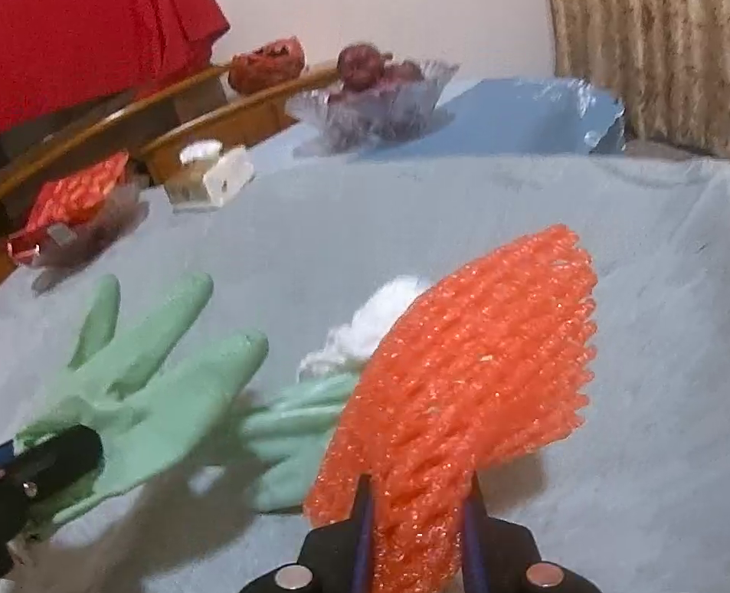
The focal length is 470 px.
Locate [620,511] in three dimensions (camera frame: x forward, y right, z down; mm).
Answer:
(147, 97, 80)

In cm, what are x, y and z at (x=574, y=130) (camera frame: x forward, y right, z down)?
(74.3, 35.8, -30.7)

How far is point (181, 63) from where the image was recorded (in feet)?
3.756

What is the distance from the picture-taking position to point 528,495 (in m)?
0.167

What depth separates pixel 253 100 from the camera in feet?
4.254

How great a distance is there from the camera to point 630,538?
0.136 metres

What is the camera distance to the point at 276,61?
1.327m

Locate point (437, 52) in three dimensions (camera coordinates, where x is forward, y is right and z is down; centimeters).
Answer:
(193.3, 29.4, -112.6)

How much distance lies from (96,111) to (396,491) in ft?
5.072

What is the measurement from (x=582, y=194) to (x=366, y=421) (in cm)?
30.9

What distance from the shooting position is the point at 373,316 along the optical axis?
0.742ft

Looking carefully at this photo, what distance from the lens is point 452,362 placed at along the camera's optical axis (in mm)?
114

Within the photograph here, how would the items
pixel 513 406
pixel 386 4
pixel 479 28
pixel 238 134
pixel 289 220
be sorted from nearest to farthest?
1. pixel 513 406
2. pixel 289 220
3. pixel 238 134
4. pixel 386 4
5. pixel 479 28

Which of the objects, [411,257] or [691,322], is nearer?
[691,322]

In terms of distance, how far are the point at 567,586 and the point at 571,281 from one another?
8.7 cm

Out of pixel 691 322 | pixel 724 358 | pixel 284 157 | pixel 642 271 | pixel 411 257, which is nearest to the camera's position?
pixel 724 358

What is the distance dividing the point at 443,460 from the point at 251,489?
0.463 feet

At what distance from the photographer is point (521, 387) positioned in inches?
4.55

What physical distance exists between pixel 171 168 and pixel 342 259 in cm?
108.0

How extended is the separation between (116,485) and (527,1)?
2596mm

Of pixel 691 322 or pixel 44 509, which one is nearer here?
pixel 44 509

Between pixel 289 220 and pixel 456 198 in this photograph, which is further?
pixel 289 220

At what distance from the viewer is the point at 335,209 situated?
18.35 inches
